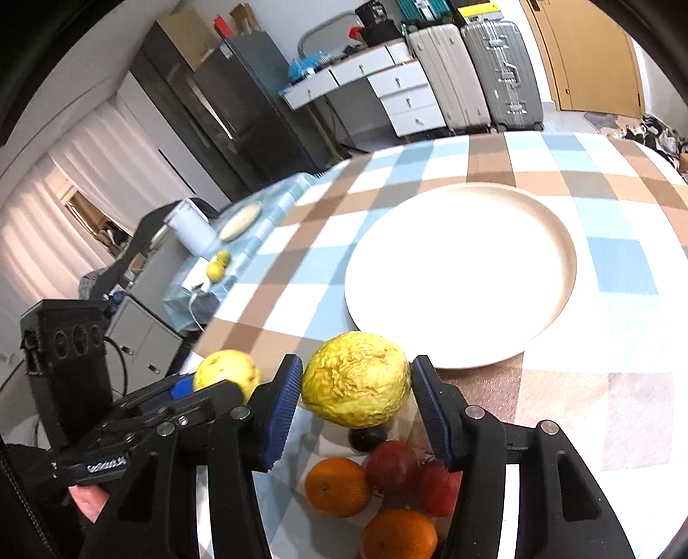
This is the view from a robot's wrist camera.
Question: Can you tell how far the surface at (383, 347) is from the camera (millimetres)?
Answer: Depth: 120 millimetres.

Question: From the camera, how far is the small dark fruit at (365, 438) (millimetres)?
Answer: The camera is 156 millimetres from the small dark fruit at (365, 438).

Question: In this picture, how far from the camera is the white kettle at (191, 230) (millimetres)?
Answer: 959 millimetres or so.

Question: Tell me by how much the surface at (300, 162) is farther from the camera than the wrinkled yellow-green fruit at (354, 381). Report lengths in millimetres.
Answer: That's about 2167 millimetres.

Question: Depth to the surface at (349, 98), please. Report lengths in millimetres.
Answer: Estimated at 2088 millimetres.

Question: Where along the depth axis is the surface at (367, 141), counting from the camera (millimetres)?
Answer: It's roughly 2362 millimetres from the lens.

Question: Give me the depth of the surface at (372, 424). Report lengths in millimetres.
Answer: Looks like 114 millimetres.

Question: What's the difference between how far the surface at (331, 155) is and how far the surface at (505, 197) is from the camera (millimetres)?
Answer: 2166 millimetres farther.

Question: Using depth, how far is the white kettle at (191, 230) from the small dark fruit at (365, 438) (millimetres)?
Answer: Around 1145 millimetres.

